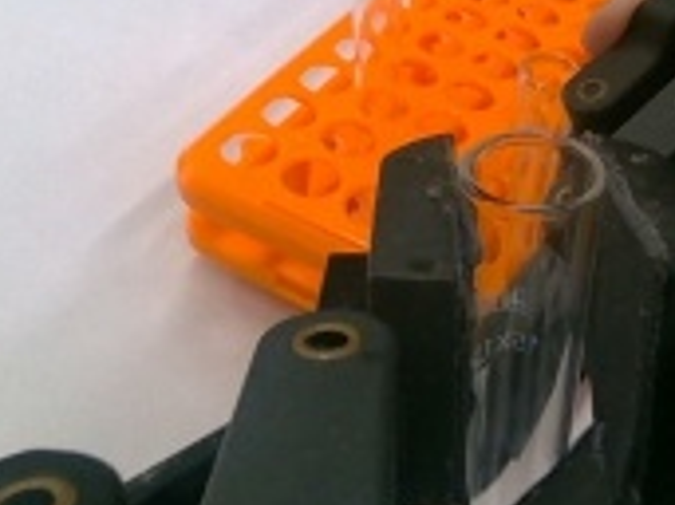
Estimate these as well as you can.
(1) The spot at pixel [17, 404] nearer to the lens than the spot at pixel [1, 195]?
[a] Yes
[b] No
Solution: a
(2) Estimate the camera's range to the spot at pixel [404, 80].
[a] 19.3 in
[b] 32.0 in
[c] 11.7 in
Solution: c
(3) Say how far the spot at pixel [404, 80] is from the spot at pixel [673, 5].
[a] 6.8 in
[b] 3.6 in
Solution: a
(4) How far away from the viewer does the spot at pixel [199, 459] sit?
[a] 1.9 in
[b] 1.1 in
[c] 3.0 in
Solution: c
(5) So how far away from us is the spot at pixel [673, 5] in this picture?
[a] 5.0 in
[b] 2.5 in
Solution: a
